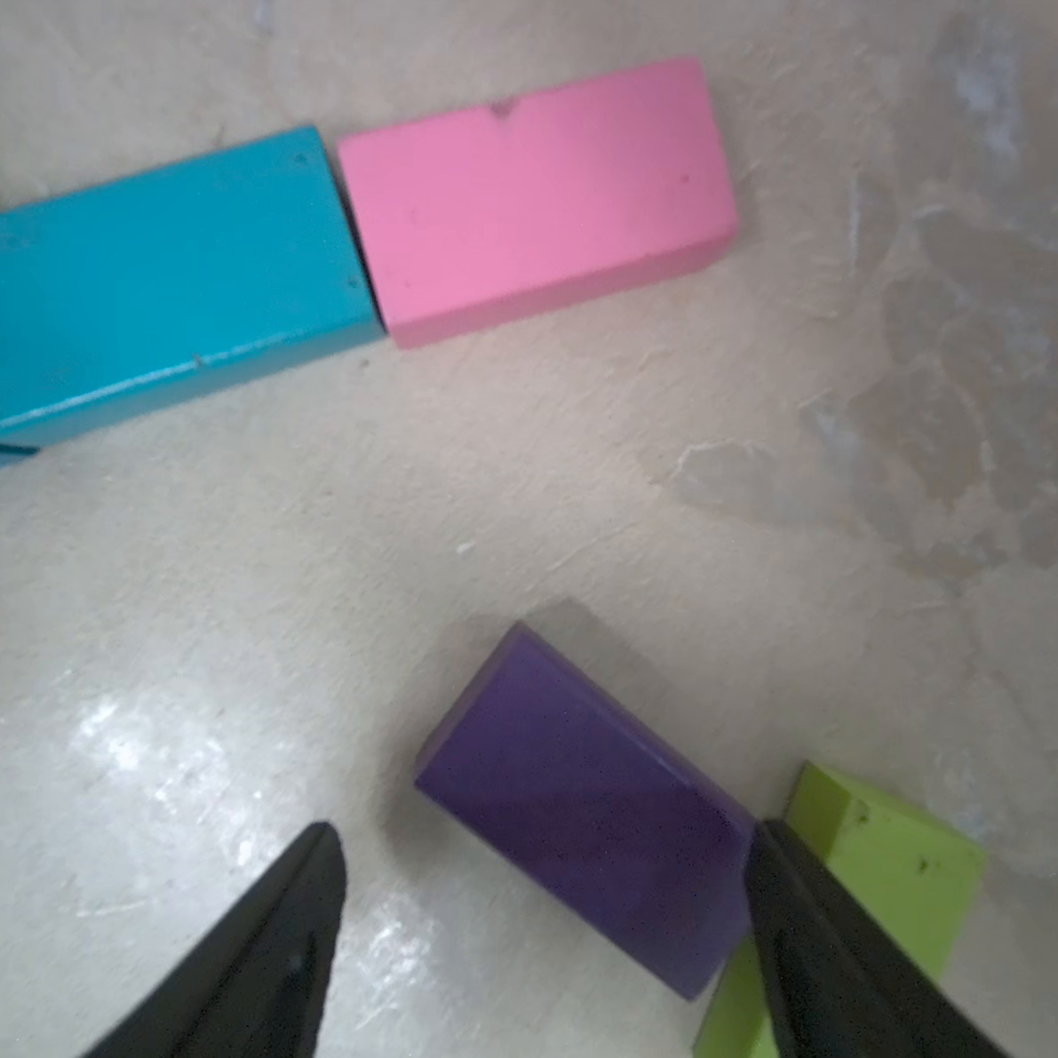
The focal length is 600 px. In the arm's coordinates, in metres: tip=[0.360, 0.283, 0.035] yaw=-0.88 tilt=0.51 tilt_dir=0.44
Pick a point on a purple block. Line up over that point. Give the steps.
Purple block: pixel (589, 818)
Where the gripper would land: (545, 854)
Error right in the picture ≈ 0.007 m
Error up in the picture ≈ 0.006 m
Picture right, in the arm's axes = (cos(yaw), sin(yaw)) = (cos(-0.88), sin(-0.88)) = (0.637, -0.771)
Picture up, in the arm's axes = (-sin(yaw), cos(yaw)) = (0.771, 0.637)
Move = error right · picture right + error up · picture up = 0.007 · (0.637, -0.771) + 0.006 · (0.771, 0.637) = (0.009, -0.002) m
New position = tip + move = (0.360, 0.283) + (0.009, -0.002) = (0.369, 0.281) m
Length of the move = √(0.009² + (-0.002)²) = 0.009 m
Lined up to begin with (within 0.02 m)? 0.009 < 0.02, so yes
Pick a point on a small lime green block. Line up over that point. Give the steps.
Small lime green block: pixel (883, 854)
Where the gripper would land: (545, 854)
Error right in the picture ≈ 0.061 m
Error up in the picture ≈ -0.002 m
Picture right, in the arm's axes = (cos(yaw), sin(yaw)) = (cos(-0.88), sin(-0.88)) = (0.637, -0.771)
Picture up, in the arm's axes = (-sin(yaw), cos(yaw)) = (0.771, 0.637)
Move = error right · picture right + error up · picture up = 0.061 · (0.637, -0.771) + (-0.002) · (0.771, 0.637) = (0.037, -0.048) m
New position = tip + move = (0.360, 0.283) + (0.037, -0.048) = (0.397, 0.235) m
Length of the move = √(0.037² + (-0.048)²) = 0.061 m
Lined up to begin with (within 0.02 m)? 0.061 ≥ 0.02, so no
